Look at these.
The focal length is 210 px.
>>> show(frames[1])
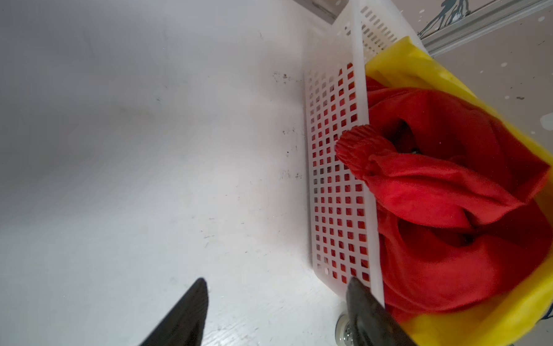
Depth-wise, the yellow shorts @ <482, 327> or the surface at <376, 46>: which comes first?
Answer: The yellow shorts @ <482, 327>.
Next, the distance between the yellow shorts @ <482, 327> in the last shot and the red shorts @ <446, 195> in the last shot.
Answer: About 8.0 cm.
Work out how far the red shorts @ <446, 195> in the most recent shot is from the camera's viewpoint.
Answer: About 12.0 cm.
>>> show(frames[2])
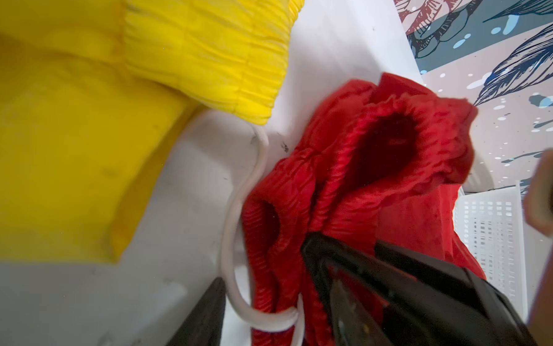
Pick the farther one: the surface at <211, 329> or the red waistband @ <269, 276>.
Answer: The red waistband @ <269, 276>.
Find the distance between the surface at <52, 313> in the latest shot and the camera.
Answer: About 6.3 cm.
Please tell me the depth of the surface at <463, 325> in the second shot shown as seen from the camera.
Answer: About 7.9 cm.
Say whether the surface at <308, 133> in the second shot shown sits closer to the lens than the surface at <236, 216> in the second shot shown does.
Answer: Nope.
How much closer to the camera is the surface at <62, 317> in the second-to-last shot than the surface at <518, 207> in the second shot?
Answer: 30.8 cm.
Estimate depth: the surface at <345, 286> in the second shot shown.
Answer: About 8.6 cm.
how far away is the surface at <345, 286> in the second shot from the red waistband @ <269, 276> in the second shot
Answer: About 3.9 cm.
